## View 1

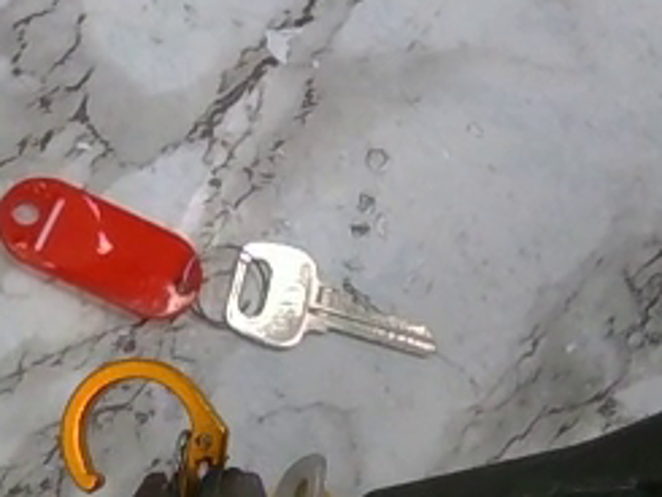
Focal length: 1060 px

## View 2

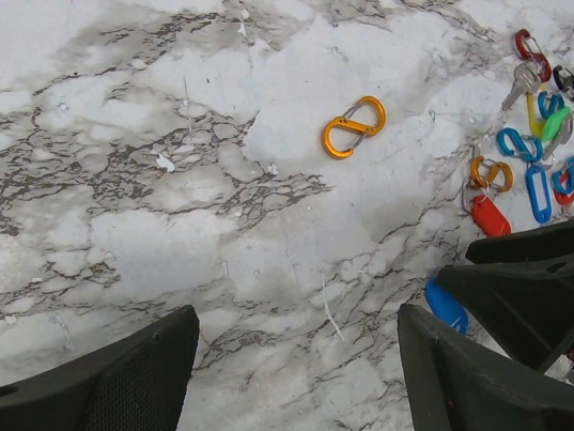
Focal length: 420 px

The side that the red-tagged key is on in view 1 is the left.
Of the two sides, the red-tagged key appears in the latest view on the right.
